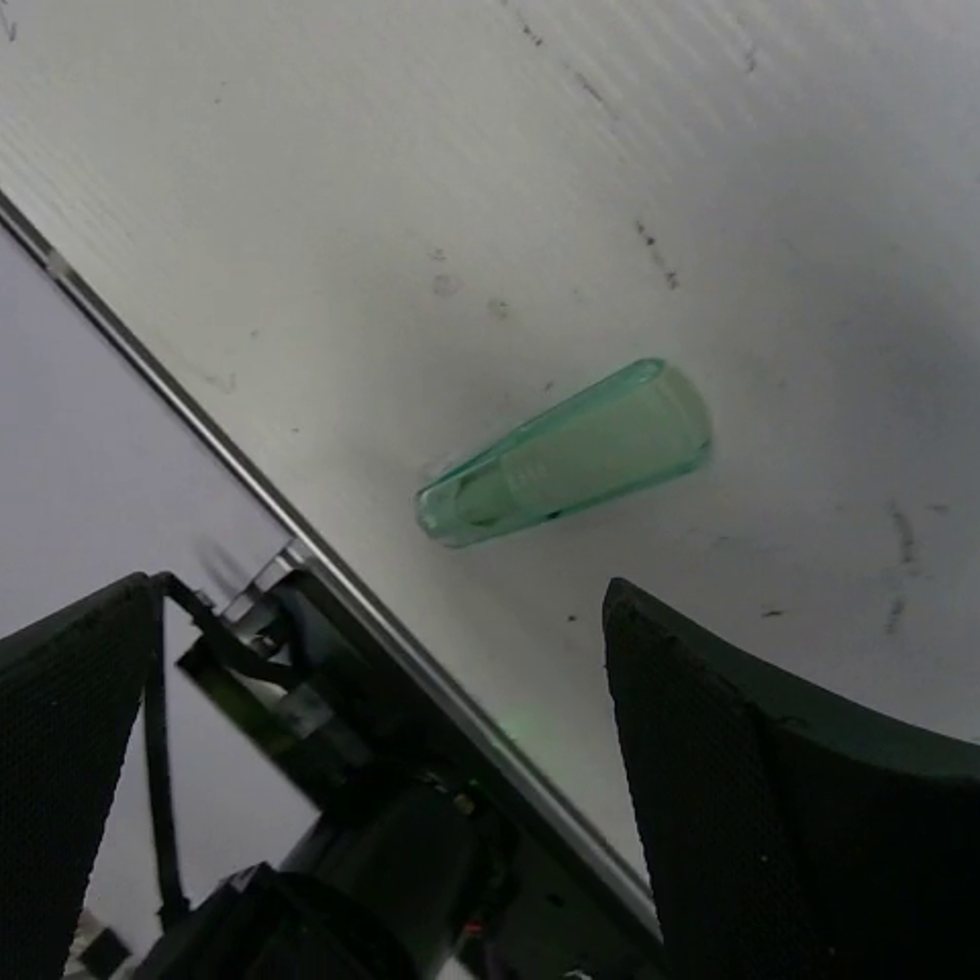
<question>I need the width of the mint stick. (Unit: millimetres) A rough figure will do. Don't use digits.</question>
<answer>Twenty-six millimetres</answer>
